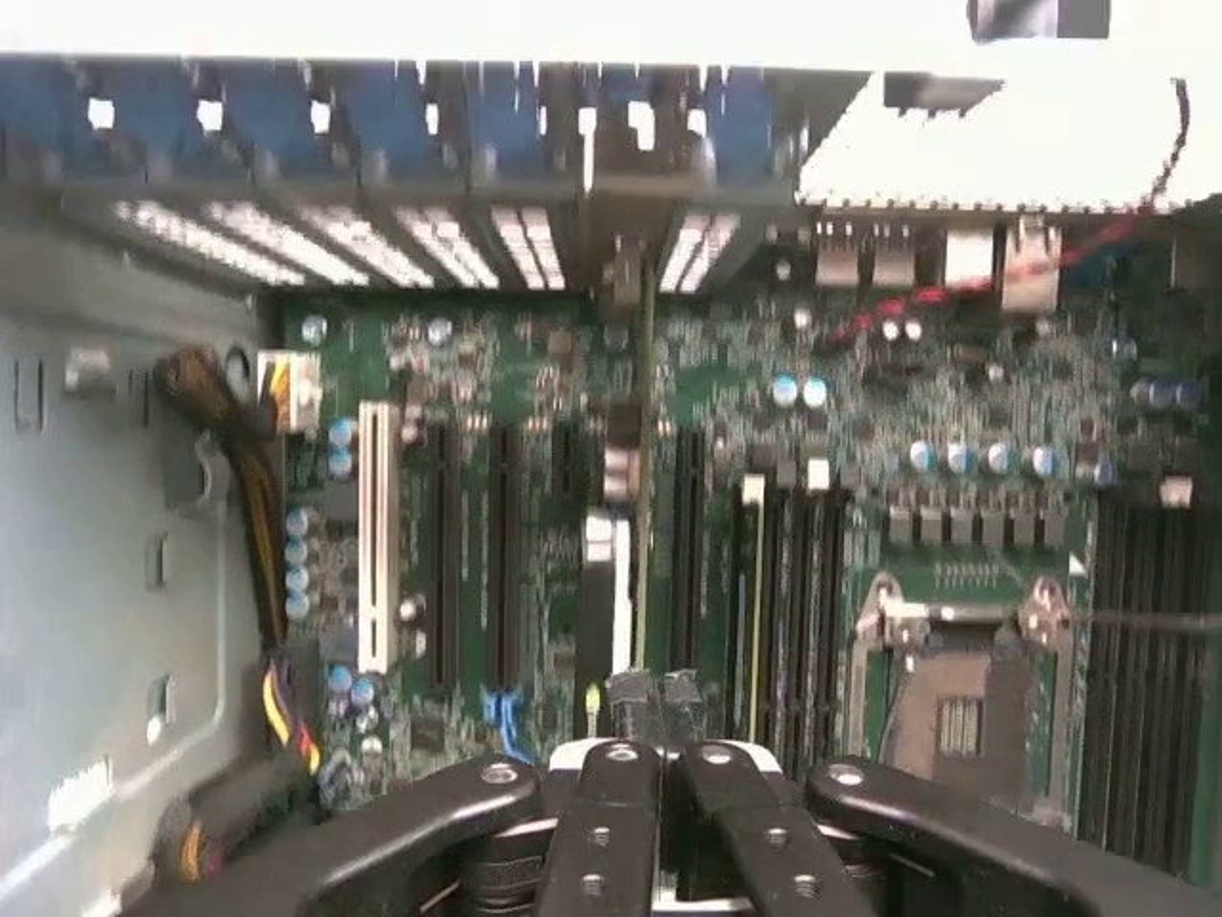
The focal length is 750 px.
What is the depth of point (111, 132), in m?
0.136
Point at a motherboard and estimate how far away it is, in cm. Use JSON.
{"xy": [812, 497], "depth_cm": 24.3}
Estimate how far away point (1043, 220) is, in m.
0.218
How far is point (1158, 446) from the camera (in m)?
0.250
